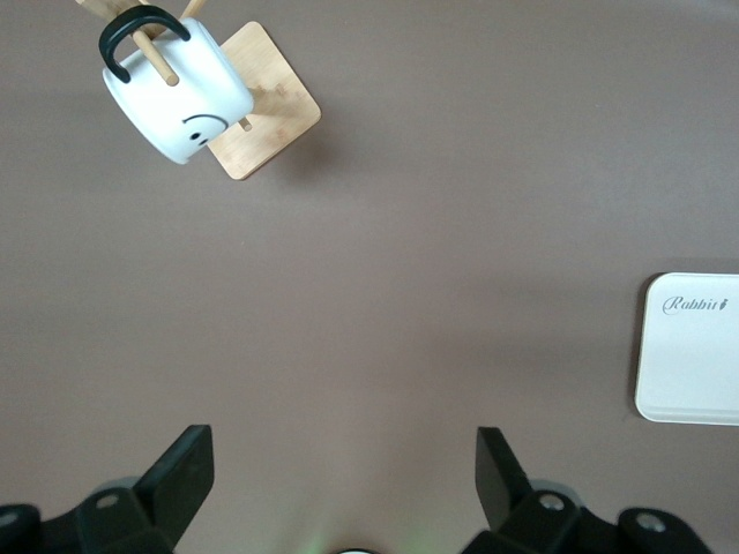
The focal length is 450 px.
1. Please estimate how far the spot at pixel (594, 248) lies from the spot at pixel (685, 242). Give it in centimetres. Answer in JSON.
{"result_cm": 12.6}
2. Please estimate how far the spot at pixel (292, 299) lies from the spot at pixel (318, 441). Give it in centimetres. Answer in JSON.
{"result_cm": 22.8}
3. Please estimate how far the spot at pixel (549, 29) lies from the spot at pixel (326, 75). Give it in centimetres. Answer in JSON.
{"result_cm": 30.8}
4. distance camera the spot at pixel (549, 29)
Give it in centimetres. Answer in JSON.
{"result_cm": 59.6}
5. I'd like the distance from the camera to the spot at pixel (594, 248). Give it in centimetres. Answer in JSON.
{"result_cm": 63.3}
6. Looking at this photo, what's the depth of the spot at pixel (318, 441) in centimetres? Answer in JSON.
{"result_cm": 70.0}
